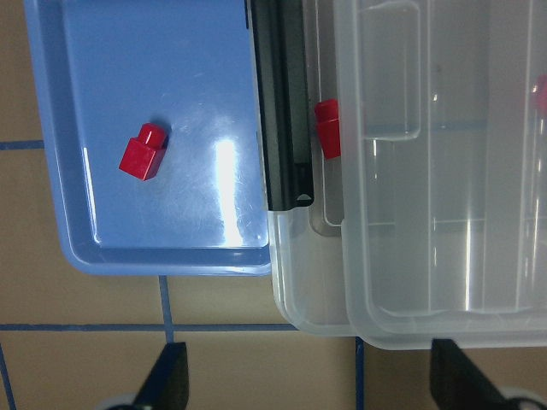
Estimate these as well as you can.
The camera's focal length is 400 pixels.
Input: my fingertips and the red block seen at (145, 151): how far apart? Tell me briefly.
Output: 32.1 centimeters.
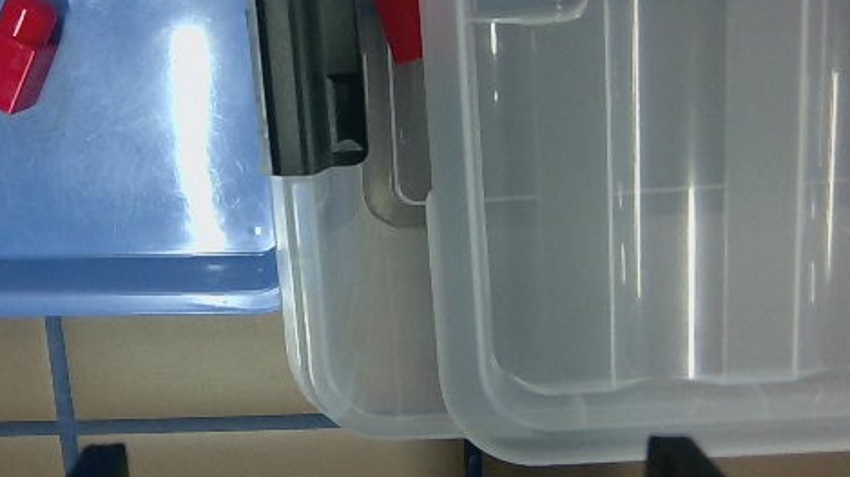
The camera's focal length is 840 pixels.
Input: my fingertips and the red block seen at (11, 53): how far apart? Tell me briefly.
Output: 32.4 centimeters.
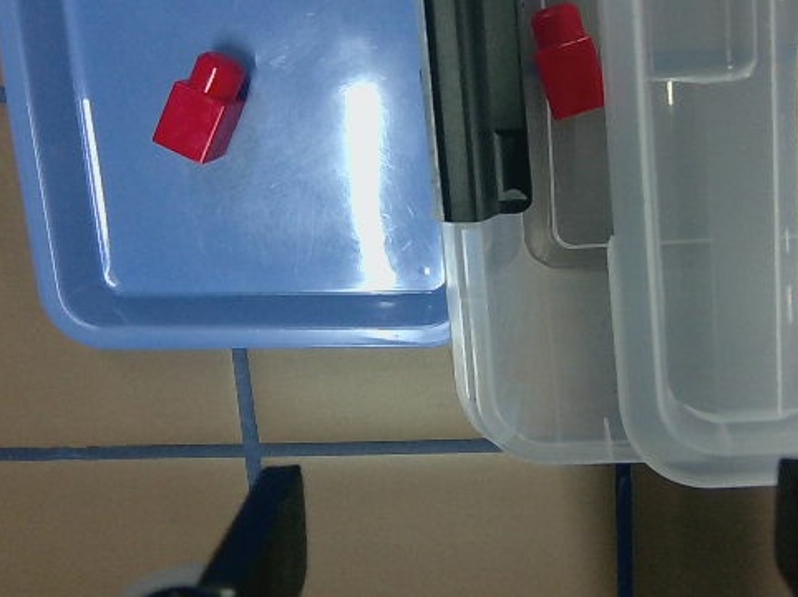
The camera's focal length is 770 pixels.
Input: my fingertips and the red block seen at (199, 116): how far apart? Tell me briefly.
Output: 32.3 centimeters.
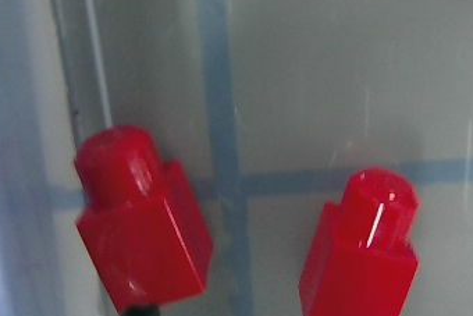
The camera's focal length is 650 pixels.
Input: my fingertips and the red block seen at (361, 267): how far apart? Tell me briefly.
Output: 5.5 centimeters.
